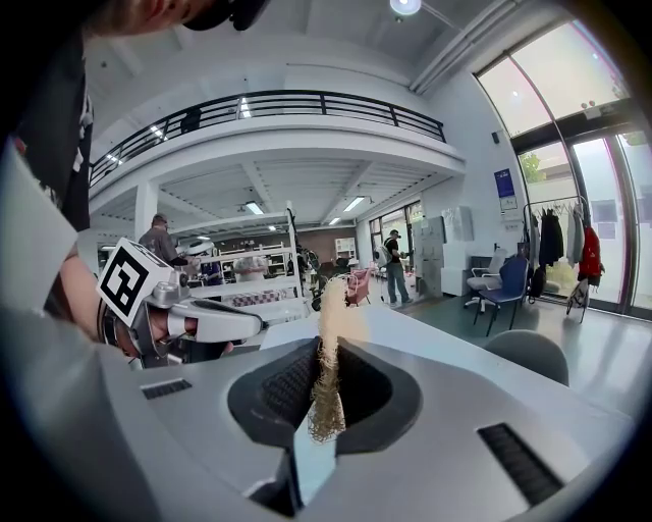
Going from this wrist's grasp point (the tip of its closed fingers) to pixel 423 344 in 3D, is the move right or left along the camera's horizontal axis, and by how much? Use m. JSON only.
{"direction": "right", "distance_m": 0.324}

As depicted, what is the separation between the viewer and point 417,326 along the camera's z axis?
55.3 cm

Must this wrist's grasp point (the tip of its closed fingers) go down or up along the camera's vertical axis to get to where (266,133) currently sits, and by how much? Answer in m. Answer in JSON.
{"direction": "up", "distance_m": 1.618}

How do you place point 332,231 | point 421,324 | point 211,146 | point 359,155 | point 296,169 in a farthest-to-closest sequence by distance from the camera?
point 332,231, point 296,169, point 359,155, point 211,146, point 421,324

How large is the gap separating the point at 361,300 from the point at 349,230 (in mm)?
2743

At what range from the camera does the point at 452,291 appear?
2.51 meters

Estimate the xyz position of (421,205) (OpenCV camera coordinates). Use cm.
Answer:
(247.4, -153.2, 365.7)

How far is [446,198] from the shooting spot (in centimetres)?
284.6

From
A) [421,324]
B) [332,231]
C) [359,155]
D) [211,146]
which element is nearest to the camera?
[421,324]

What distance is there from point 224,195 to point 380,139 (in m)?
3.21

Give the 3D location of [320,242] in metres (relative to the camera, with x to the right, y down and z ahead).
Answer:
(-0.310, -0.657, 5.028)

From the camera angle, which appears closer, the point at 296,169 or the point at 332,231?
the point at 296,169

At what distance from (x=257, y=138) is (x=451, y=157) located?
3411 millimetres

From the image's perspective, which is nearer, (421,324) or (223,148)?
(421,324)

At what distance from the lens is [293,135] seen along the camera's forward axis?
1547mm

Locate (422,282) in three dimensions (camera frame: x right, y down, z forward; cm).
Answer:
(223.7, 50.7, 337.0)

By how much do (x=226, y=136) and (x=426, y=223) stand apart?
3936mm

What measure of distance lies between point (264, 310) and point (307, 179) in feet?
8.34

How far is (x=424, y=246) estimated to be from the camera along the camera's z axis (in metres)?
3.25

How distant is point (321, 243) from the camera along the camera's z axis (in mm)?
5038

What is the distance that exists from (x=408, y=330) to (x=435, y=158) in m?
3.06

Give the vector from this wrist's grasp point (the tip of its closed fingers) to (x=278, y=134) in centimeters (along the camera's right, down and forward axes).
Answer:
(-61.7, -161.4, 139.3)

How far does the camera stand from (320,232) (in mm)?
5013

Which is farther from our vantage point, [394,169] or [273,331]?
[394,169]

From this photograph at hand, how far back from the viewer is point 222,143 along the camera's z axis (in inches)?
52.71

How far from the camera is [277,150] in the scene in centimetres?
155.1

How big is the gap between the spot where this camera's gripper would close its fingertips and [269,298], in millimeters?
2480
